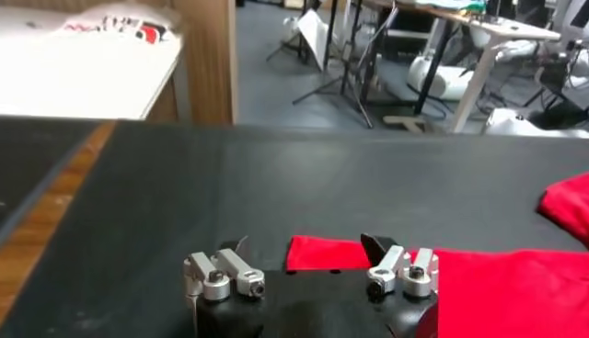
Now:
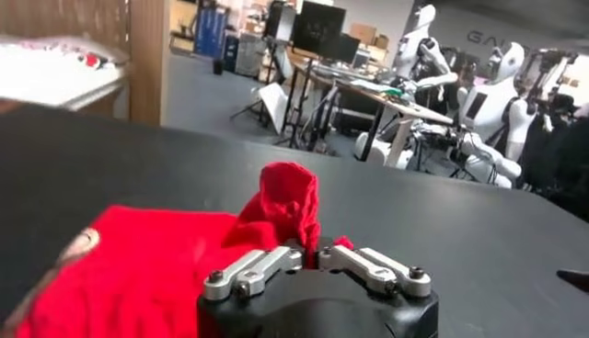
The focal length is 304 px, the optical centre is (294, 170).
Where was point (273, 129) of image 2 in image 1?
[315, 64]
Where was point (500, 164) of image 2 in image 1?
out of view
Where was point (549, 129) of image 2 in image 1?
out of view
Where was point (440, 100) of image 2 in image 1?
[515, 3]
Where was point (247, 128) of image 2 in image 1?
[286, 67]
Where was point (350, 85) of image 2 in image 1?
[414, 5]
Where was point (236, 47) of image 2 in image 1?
out of view
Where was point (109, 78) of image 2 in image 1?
[173, 53]
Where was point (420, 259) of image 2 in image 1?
out of view
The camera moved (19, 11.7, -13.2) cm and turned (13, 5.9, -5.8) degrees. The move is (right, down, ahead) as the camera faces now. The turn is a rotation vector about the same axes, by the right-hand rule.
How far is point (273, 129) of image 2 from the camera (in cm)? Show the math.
In image 1: (315, 64)
Lens distortion: small
With the camera's turn undone = (315, 64) rotated by (-13, -5.9, 5.8) degrees = (290, 138)
Parallax in x = 290 - 273 = 17 px
Pixels from centre = 290 - 294 = -4 px
Depth = (focal length * move right - pixels from centre * move ahead) / parallax = (304 * 19 - (-4) * (-13.2)) / 17 = (5776 - 52.8) / 17 = 5723.2 / 17 = 336.7 cm
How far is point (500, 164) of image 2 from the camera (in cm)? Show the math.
In image 1: out of view, so can't triangulate
Depth by eye: about 161.8 cm
